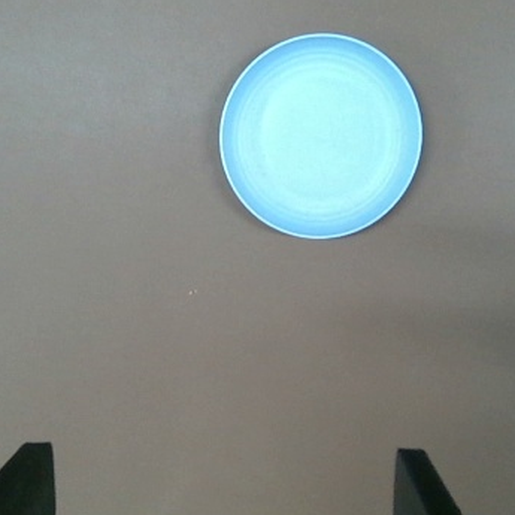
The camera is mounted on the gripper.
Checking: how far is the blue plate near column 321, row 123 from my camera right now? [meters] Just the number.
0.583
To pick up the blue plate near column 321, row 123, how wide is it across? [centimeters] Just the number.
19.8
